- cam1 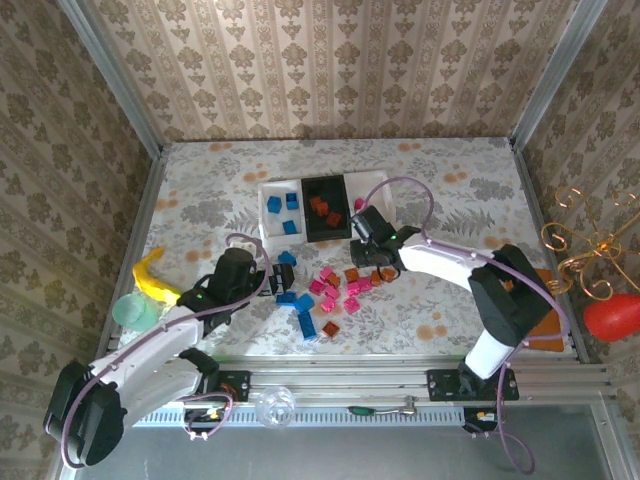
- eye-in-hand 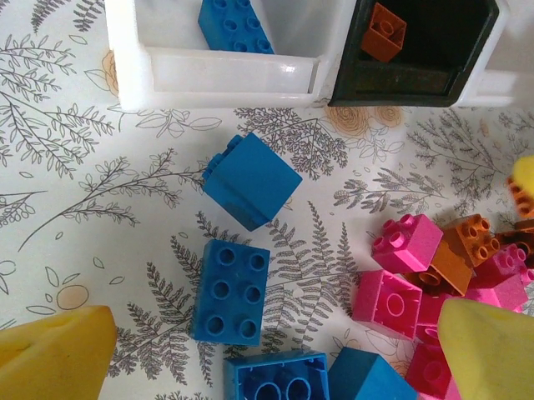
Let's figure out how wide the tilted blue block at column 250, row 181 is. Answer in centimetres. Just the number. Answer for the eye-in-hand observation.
4.3
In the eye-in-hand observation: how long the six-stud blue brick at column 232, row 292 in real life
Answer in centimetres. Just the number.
4.7
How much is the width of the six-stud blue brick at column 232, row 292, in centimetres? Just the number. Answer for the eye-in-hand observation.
3.2
